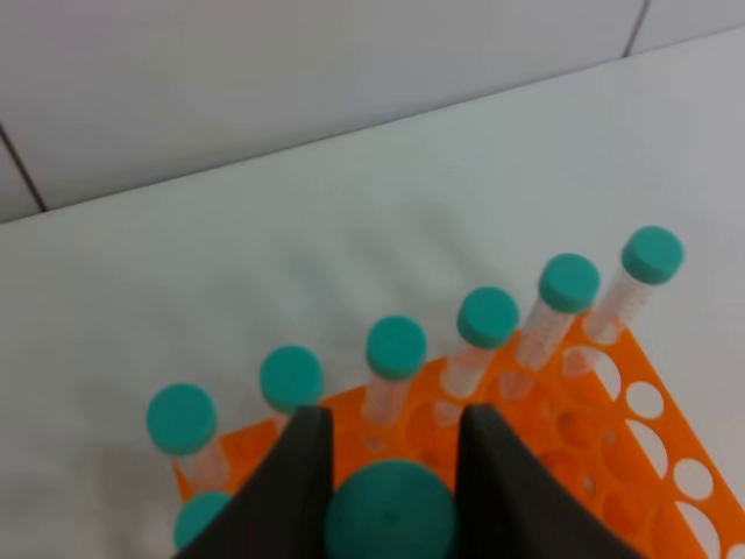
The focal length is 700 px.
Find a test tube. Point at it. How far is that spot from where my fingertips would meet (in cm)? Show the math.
Where the fingertips would meet: pixel (397, 455), depth: about 12.4 cm
Test tube: pixel (182, 416), depth: about 22.4 cm
Ahead = object depth - fingertip depth = 22.4 - 12.4 = 10.0 cm
Right of the fingertips: about -6.5 cm
Down from the fingertips: about 1.2 cm
Total distance = sqrt(ahead^2 + right^2 + down^2) = sqrt(10.0^2 + (-6.5)^2 + 1.2^2) = 12.0 cm
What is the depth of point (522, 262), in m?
0.42
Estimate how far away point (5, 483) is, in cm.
32.5
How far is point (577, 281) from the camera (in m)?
0.26
